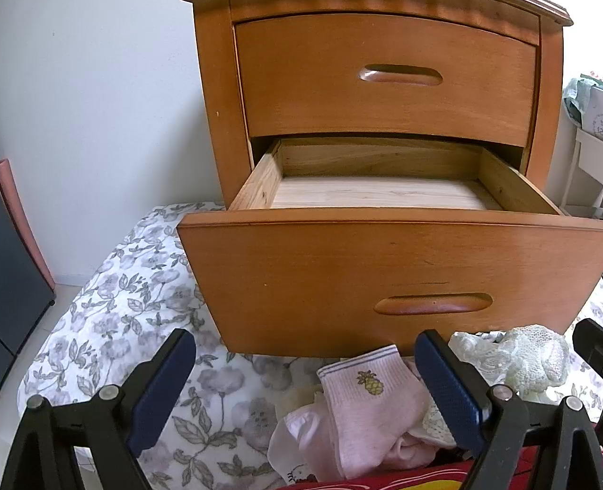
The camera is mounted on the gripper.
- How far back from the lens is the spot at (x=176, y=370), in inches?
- About 3.5 inches from the camera.
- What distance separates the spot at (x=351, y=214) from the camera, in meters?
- The camera is 0.177 meters from the spot at (x=351, y=214).
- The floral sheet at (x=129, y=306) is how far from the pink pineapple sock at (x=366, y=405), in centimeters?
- Straight line: 50.0 centimeters.
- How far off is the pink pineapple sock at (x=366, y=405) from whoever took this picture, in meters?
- Somewhere near 0.194 meters.
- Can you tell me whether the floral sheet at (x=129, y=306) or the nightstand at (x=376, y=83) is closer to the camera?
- The nightstand sits closer.
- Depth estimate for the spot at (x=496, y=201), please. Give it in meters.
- Estimated at 0.381 meters.
